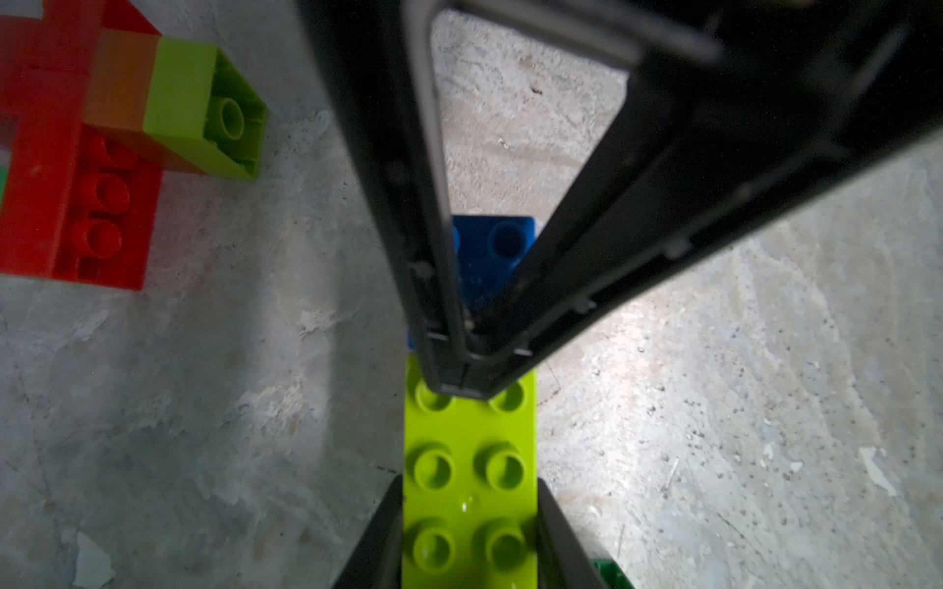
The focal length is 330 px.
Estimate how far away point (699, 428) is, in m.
0.139
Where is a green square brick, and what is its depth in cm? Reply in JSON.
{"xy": [204, 115], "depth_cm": 10.9}
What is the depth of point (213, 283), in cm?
13.4
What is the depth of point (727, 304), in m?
0.143
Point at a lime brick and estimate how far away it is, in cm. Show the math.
Position in the image: (469, 469)
Endpoints: (404, 471), (536, 471)
Size in the image = 536 - 404 = 132 px
Physical size ≈ 3.1 cm
Depth = focal length * physical size / size in the image = 330 * 3.1 / 132 = 7.8 cm
